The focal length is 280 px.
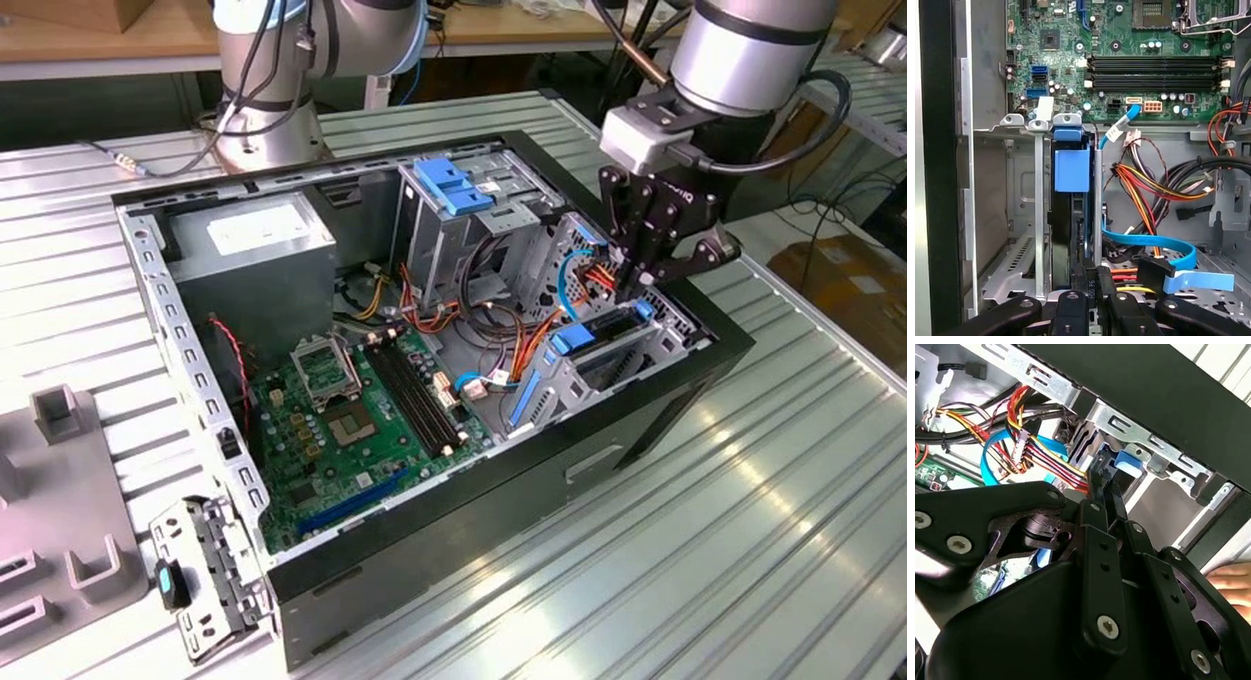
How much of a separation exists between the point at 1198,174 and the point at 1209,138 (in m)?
0.041

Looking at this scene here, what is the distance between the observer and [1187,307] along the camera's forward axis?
0.340 ft

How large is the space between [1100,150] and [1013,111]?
0.163 meters

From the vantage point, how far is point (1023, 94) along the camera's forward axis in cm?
30.6

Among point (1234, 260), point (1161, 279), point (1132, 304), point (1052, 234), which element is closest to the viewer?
point (1132, 304)

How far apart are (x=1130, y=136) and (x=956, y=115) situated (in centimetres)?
20.0

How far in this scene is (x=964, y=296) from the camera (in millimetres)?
166

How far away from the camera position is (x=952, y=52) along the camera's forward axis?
0.501 feet

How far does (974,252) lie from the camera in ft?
0.545

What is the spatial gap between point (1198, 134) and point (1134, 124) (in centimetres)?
7.2

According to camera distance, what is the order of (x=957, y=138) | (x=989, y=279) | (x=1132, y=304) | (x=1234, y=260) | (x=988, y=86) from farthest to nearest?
(x=1234, y=260) → (x=988, y=86) → (x=989, y=279) → (x=957, y=138) → (x=1132, y=304)

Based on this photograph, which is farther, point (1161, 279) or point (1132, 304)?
point (1161, 279)

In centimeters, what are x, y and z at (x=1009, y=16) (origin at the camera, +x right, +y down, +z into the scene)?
(-8.1, -16.6, 30.1)

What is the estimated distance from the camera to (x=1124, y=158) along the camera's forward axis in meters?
0.320

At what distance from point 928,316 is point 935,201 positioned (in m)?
0.280

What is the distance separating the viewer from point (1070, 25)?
0.302m

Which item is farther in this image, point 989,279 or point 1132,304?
point 989,279

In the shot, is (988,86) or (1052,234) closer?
(1052,234)

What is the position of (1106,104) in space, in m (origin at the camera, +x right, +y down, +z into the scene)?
(0.025, -0.069, 0.305)

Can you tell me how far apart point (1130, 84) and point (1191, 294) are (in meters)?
0.209

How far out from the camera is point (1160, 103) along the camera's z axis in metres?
0.296

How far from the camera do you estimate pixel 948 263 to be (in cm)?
16.0

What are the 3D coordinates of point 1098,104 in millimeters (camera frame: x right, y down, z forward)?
(17, -70, 307)
